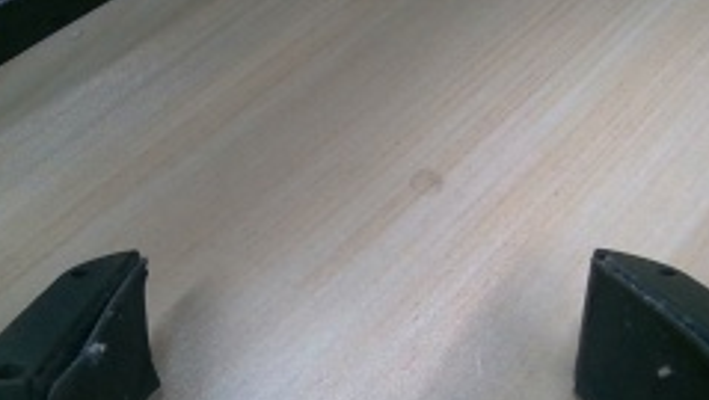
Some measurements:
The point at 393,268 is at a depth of 0.12 metres.
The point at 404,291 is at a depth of 0.11 metres.
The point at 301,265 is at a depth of 0.12 metres.
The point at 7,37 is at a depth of 0.13 metres.
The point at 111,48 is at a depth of 0.14 metres.
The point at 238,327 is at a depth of 0.11 metres.
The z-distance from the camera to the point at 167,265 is 0.11 metres.
